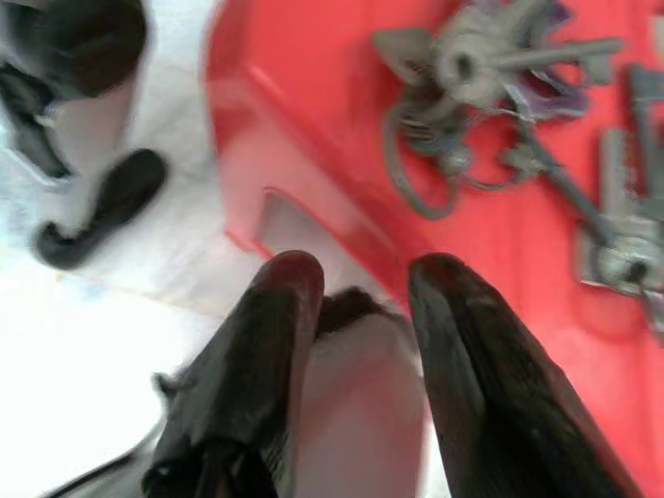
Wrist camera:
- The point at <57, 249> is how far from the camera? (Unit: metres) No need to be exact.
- 0.50 metres
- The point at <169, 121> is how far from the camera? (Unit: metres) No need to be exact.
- 0.57 metres
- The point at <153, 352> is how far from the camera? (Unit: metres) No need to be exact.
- 0.53 metres
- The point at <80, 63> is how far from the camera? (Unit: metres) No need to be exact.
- 0.25 metres
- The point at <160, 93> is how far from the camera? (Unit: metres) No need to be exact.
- 0.57 metres
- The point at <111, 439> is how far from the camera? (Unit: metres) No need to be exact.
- 0.52 metres
